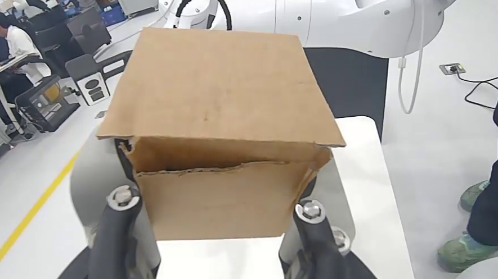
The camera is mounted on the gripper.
depth reading for the boxy brown corrugated carton at (228, 123): 10 cm
true width of the boxy brown corrugated carton at (228, 123): 9 cm
